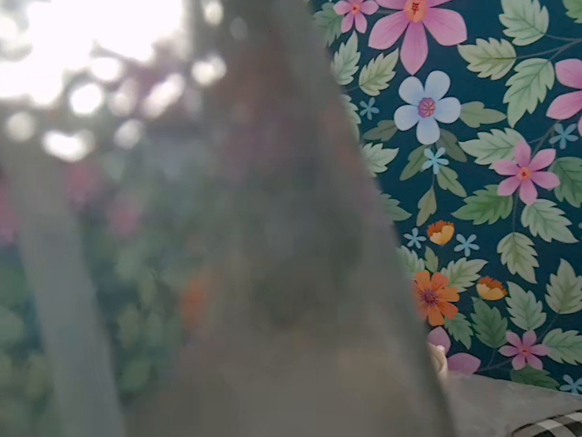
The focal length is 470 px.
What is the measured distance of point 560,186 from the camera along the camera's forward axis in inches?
23.32

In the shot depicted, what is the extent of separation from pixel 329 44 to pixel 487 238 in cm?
32.5

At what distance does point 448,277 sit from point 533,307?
0.110 meters

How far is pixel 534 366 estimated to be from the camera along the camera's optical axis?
2.158 feet

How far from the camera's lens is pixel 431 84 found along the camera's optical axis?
63.2 centimetres

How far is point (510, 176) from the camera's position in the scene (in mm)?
615

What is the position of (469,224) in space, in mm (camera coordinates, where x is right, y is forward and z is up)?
(234, 653, -12)

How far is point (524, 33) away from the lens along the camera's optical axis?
572mm

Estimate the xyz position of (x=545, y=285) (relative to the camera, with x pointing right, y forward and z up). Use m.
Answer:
(0.323, 0.627, -0.083)

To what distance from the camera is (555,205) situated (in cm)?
60.0

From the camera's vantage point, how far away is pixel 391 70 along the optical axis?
652 millimetres

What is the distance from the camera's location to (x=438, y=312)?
70.9cm

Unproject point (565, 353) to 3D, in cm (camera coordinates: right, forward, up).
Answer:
(35.7, 63.5, -16.9)

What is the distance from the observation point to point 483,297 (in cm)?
66.8
